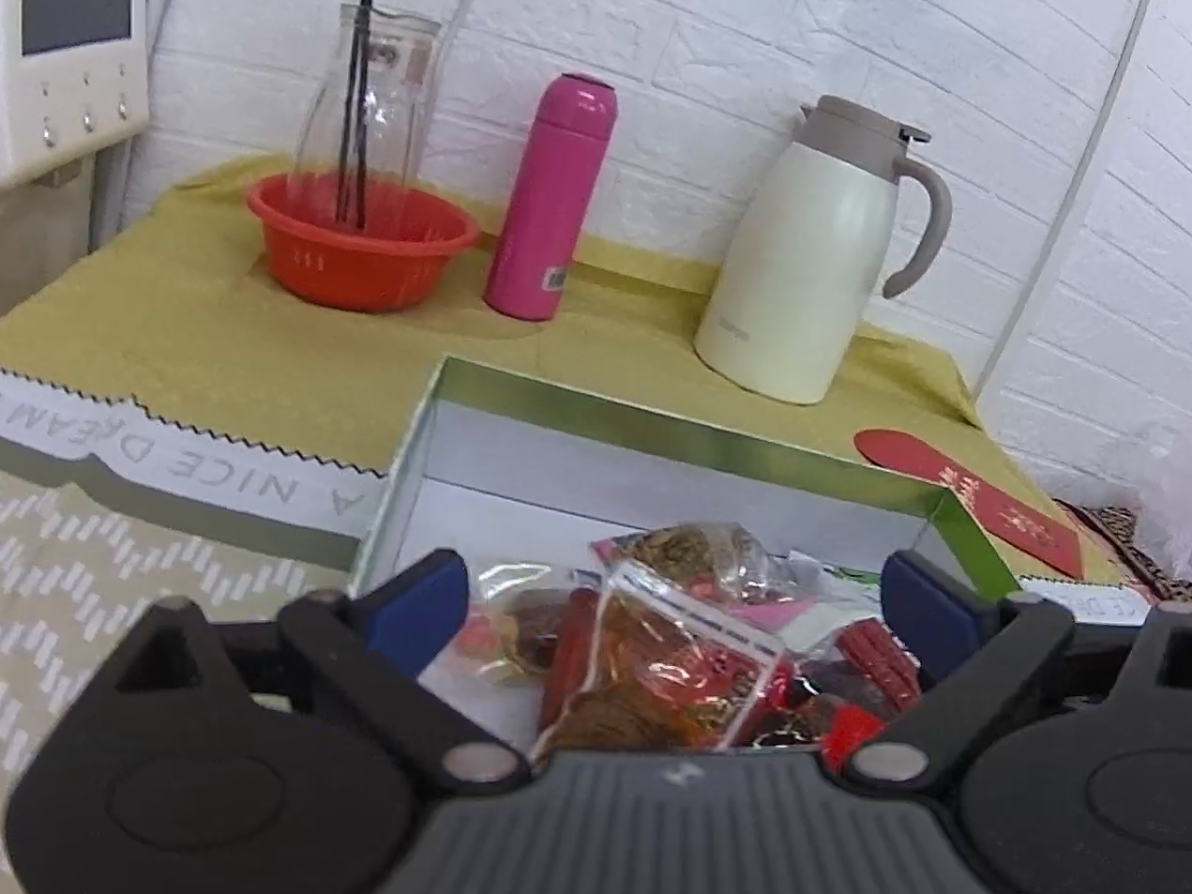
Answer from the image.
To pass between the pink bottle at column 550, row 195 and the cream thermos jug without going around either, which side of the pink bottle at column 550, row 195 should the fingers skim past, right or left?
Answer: right
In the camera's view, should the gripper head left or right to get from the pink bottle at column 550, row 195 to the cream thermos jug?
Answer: right
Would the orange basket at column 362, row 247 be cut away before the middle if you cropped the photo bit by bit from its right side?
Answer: no
